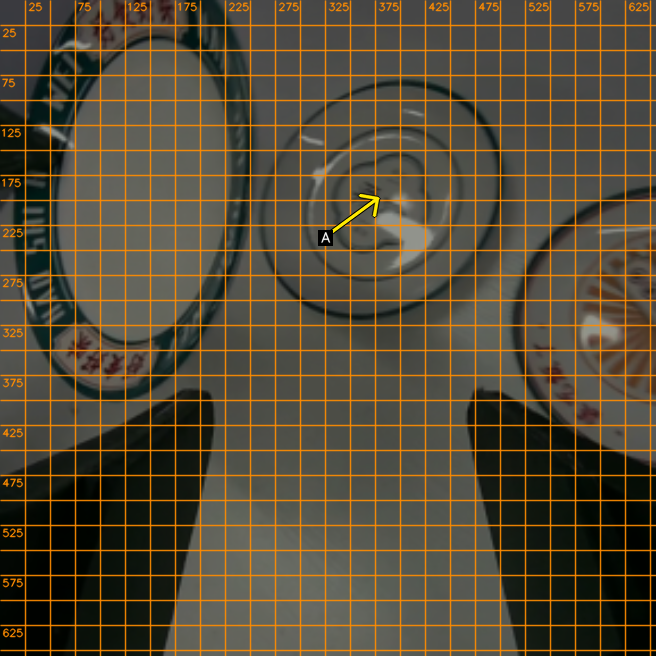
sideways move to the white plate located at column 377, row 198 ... right: 30 millimetres
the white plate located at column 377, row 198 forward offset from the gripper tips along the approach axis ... 281 millimetres
